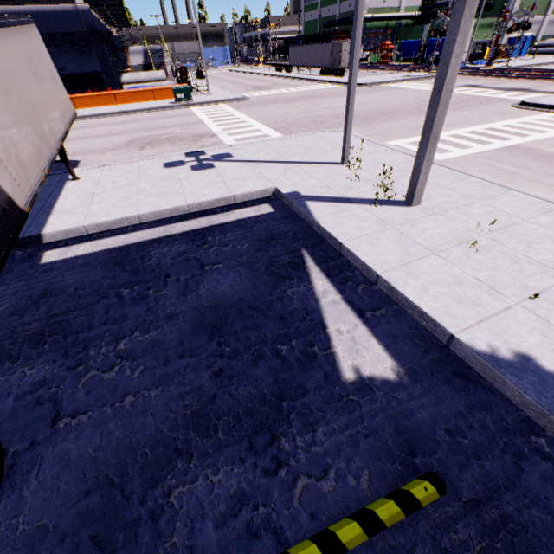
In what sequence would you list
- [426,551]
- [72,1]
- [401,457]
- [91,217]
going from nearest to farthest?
[426,551] → [401,457] → [91,217] → [72,1]

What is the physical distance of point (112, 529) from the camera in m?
3.03

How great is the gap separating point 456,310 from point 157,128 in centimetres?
1891

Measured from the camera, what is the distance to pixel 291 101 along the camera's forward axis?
22422 mm

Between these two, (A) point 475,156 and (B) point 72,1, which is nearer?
(A) point 475,156

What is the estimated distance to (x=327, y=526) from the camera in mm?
2984

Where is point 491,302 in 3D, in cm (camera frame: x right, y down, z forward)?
(312, 37, 404)

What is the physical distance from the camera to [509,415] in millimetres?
3746

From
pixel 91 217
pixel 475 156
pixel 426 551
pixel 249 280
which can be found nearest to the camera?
pixel 426 551

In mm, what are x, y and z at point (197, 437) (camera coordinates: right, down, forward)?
(-1048, 2125, 3666)

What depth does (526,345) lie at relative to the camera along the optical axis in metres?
3.45

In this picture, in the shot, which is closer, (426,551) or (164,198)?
(426,551)

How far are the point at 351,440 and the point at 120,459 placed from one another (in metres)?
2.96

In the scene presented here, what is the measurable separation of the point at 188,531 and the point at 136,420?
1.52 metres

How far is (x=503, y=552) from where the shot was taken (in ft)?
9.18

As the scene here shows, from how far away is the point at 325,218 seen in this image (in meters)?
6.29

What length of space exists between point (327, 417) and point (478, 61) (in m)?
52.9

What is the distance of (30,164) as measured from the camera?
20.3ft

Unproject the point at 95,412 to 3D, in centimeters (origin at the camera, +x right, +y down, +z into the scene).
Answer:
(-258, 193, 395)

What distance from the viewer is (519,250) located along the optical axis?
4.96 m

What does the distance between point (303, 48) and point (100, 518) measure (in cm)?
5426

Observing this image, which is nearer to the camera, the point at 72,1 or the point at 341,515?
the point at 341,515

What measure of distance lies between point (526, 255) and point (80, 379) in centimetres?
769
